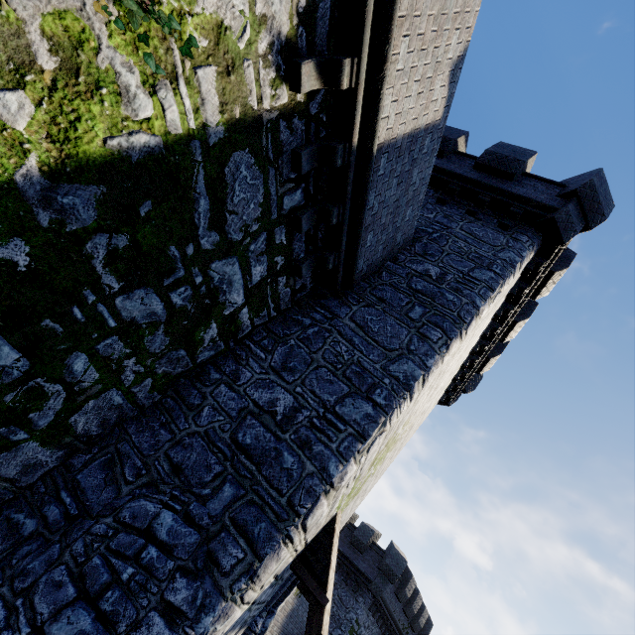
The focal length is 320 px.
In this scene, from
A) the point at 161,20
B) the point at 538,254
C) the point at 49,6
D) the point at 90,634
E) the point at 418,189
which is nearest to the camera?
the point at 49,6

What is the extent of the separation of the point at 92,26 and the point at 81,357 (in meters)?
3.29

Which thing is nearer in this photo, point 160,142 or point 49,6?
point 49,6

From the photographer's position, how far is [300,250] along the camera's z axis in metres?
5.94

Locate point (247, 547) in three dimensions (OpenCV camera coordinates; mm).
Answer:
(-875, 2873, 3971)

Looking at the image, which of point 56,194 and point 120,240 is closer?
point 56,194

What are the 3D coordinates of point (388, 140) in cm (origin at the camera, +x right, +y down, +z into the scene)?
(118, -294, 527)

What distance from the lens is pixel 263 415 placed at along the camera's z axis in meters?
5.13

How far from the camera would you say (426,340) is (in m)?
6.29

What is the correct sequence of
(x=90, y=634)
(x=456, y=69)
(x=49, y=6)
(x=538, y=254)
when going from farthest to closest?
(x=538, y=254)
(x=456, y=69)
(x=90, y=634)
(x=49, y=6)

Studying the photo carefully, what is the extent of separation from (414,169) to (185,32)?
15.7ft

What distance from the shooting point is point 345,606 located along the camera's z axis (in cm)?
2238

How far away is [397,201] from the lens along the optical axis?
21.9 ft

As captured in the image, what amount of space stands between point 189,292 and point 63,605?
3679 millimetres

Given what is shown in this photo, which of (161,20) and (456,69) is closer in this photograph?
(161,20)

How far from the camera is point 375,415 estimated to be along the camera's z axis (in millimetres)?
5254

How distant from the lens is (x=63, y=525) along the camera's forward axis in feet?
13.3

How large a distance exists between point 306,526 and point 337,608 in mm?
25255

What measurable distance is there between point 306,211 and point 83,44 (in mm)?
3279

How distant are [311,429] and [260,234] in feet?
10.4

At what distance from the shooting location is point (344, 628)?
21.4 m

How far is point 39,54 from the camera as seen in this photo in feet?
7.70

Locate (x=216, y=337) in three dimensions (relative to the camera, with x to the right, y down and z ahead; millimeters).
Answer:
(-1749, 353, 5516)
